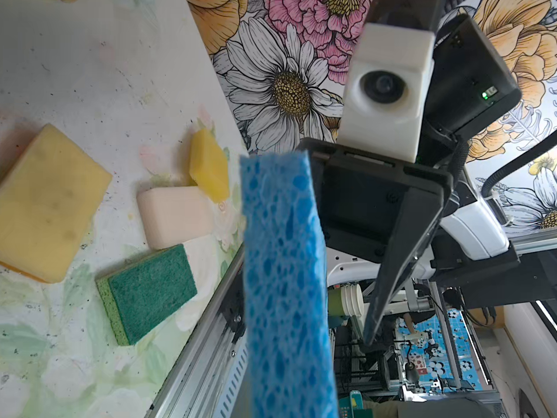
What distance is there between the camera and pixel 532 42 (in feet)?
1.840

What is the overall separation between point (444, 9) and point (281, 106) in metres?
0.628

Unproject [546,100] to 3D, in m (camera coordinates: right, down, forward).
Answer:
(0.577, -0.218, 0.594)

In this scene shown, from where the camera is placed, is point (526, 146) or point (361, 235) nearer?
point (361, 235)

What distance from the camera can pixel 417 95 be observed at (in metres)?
0.125

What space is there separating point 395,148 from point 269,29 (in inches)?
23.86

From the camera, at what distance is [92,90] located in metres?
0.361

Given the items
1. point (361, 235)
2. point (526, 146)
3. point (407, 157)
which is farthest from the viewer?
point (526, 146)

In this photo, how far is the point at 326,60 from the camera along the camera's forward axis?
66.8 cm

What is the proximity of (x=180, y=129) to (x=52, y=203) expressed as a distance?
0.252 m

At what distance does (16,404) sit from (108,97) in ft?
0.988

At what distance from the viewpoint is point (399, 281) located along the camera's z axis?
16.9 centimetres

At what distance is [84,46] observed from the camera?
1.197 ft

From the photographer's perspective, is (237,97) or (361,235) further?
(237,97)

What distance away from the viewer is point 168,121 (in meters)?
0.473

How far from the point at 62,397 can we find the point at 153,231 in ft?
0.569

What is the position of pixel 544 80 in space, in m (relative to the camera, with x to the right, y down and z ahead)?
(0.560, -0.251, 0.582)

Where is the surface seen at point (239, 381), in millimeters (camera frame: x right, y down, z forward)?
(-62, 265, 482)

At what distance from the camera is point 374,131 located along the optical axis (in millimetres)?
166

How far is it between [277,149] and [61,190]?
55.2 cm

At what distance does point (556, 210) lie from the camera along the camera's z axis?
0.681 meters

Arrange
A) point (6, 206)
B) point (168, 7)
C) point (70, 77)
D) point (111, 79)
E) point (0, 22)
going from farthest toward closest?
point (168, 7) > point (111, 79) > point (70, 77) > point (0, 22) > point (6, 206)
